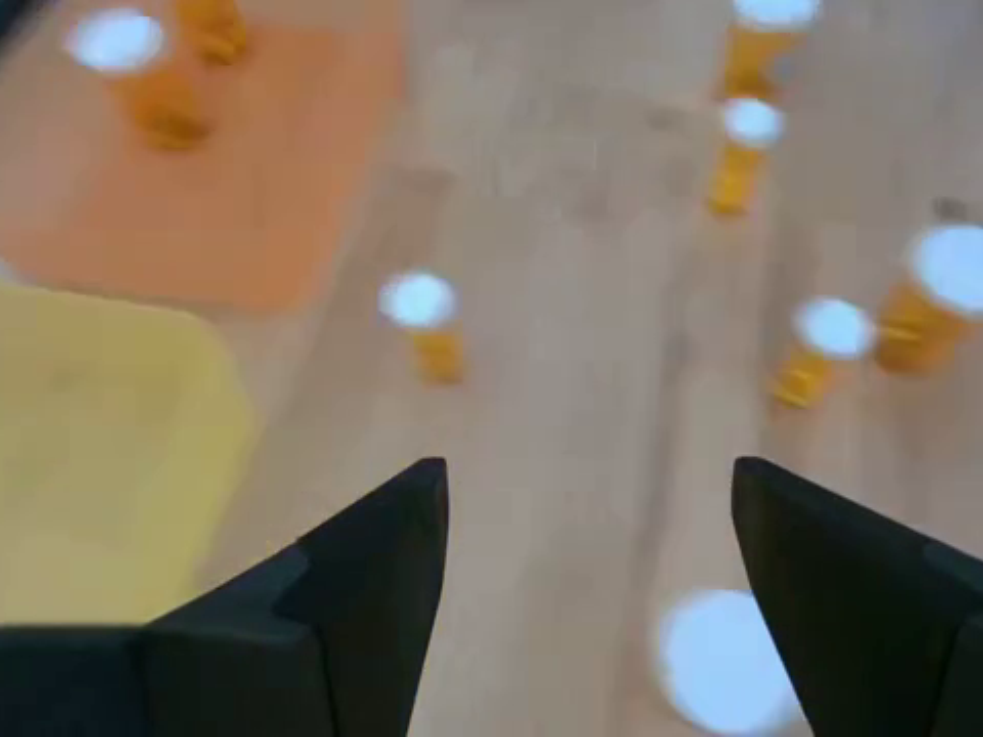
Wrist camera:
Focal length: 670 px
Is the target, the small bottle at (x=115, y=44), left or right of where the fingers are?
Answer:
left
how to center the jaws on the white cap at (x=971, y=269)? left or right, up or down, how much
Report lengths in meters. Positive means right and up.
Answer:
[0.176, 0.002]
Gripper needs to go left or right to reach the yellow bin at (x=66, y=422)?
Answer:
left
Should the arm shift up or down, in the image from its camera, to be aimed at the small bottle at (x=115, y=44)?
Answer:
up
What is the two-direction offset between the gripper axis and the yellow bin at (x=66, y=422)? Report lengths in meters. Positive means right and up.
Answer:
[-0.246, -0.080]
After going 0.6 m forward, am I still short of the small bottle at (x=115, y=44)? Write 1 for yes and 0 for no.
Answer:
0
